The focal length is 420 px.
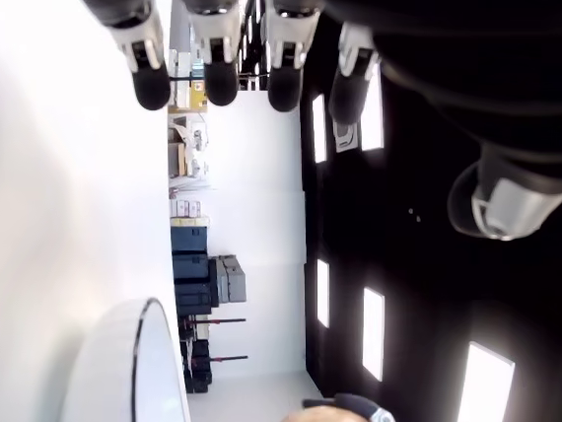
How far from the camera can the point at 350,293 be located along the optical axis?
12.506ft

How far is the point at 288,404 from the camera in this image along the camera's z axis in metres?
4.07

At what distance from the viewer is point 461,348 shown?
238.4 cm

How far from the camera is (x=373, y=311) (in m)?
3.39

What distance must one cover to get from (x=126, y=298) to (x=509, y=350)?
7.801 feet

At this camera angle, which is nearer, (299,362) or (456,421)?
(456,421)

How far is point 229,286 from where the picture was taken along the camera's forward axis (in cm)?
372.4

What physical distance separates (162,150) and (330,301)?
3.79m

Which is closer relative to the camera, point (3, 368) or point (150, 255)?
point (3, 368)

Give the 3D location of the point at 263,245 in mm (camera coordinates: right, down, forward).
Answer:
(-187, 367, 4477)

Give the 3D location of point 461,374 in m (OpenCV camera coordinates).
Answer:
(1.201, 1.081, 2.361)

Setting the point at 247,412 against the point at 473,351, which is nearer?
the point at 473,351

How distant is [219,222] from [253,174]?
2.053 feet

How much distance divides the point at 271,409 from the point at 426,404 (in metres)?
1.90

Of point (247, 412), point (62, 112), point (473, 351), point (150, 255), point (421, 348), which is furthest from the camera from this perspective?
point (247, 412)

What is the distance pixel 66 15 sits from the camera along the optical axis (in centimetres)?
13.5

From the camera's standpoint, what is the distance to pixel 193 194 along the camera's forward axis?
167.09 inches

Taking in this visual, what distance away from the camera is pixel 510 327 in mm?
2019

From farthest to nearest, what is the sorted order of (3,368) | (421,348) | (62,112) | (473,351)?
(421,348)
(473,351)
(62,112)
(3,368)

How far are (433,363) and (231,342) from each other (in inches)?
97.97

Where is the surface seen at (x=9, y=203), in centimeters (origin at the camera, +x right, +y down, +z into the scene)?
(-7.7, -0.3, 9.5)

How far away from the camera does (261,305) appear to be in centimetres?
451.3

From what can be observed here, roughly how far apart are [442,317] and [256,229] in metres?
2.35
